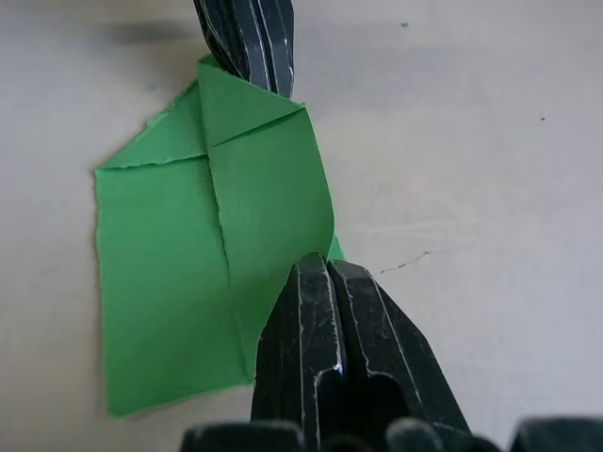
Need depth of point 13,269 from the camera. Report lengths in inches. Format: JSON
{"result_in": 4.0}
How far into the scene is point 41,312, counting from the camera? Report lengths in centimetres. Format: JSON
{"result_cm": 9.8}
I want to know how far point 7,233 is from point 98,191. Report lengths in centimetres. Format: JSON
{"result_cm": 2.7}
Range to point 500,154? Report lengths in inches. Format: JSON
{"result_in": 5.7}
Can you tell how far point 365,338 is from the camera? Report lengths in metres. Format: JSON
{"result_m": 0.063}
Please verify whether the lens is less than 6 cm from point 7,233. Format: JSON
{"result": false}
